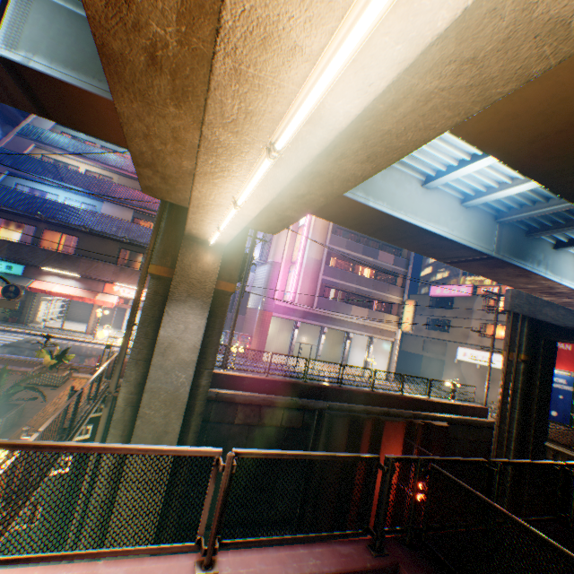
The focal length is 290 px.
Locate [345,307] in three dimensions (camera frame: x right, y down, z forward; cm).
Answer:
(581, 200, 2838)

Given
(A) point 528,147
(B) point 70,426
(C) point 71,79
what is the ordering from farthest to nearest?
(B) point 70,426
(C) point 71,79
(A) point 528,147

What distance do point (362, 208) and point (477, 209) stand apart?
4589 millimetres

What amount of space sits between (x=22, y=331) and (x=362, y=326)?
2685 centimetres

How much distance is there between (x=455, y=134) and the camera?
4922 mm

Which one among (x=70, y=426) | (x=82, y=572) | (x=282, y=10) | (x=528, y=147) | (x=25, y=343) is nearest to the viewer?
(x=282, y=10)

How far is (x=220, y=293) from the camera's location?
11391 mm

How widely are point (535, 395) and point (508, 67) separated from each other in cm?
2197

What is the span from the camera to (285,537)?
3916 mm

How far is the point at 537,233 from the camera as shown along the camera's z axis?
10461 millimetres

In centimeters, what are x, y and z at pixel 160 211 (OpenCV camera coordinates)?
(-486, -290, 1099)

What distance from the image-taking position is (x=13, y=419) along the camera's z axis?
22.6 feet

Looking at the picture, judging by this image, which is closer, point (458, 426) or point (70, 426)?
point (70, 426)

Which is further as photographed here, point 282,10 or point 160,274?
point 160,274

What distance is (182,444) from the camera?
10.7 m

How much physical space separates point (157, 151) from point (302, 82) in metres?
4.41

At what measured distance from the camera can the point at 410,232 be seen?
9.64 m

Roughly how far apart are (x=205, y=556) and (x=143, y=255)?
23.2 metres

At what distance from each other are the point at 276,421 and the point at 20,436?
10206mm

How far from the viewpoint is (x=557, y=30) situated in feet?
7.97

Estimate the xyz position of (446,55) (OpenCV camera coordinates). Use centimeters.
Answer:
(156, -228, 282)

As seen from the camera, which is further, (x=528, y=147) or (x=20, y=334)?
(x=20, y=334)

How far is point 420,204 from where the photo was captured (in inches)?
355
